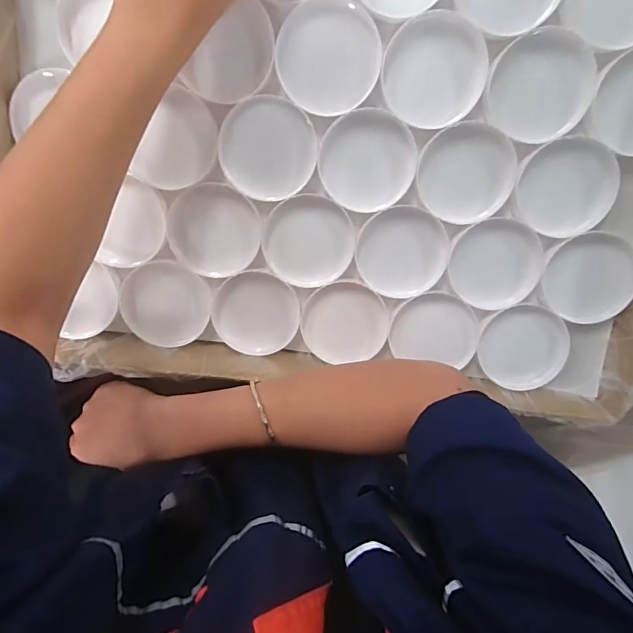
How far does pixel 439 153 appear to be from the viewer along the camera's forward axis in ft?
1.167

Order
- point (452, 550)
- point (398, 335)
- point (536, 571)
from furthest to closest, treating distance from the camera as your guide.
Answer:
1. point (398, 335)
2. point (452, 550)
3. point (536, 571)

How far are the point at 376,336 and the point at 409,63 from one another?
0.736 feet

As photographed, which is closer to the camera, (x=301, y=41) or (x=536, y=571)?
(x=536, y=571)

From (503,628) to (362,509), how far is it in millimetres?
90

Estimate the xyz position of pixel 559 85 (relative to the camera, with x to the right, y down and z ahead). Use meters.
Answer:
(0.188, -0.179, 0.344)

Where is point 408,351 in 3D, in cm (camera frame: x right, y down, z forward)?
(8.4, 3.1, 40.4)

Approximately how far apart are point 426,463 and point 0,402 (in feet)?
0.784

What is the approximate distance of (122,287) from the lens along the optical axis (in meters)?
0.385

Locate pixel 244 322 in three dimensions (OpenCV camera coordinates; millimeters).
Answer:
(-65, 5, 404)

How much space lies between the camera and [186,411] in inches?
13.85

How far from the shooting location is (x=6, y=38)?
0.325 metres

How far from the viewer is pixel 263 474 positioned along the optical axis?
358 millimetres

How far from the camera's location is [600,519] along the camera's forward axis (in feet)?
0.823

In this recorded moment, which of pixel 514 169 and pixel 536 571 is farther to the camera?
pixel 514 169

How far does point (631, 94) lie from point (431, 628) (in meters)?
0.389

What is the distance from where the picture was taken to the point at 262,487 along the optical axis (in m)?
0.343

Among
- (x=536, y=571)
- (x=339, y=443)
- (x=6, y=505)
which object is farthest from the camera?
(x=339, y=443)

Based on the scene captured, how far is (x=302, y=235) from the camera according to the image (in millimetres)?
385

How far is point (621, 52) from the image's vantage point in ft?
1.071

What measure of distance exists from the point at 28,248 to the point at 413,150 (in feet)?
0.900

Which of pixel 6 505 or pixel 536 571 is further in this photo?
pixel 536 571

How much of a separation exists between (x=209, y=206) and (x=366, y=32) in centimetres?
17.6
